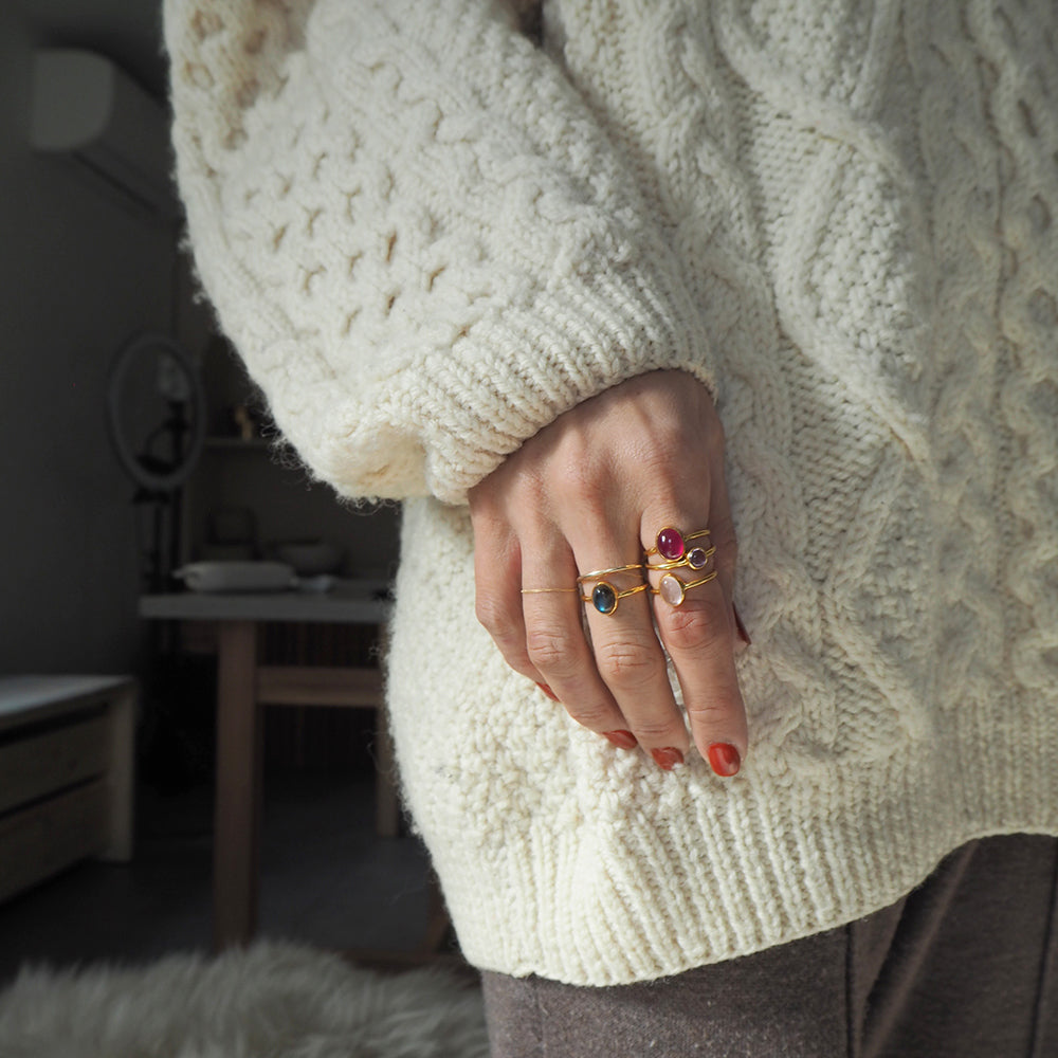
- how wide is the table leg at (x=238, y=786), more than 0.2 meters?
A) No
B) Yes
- A) No
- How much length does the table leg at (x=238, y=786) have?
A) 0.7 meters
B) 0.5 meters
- A) 0.7 meters
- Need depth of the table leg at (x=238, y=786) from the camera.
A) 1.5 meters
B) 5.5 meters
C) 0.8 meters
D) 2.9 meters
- D) 2.9 meters
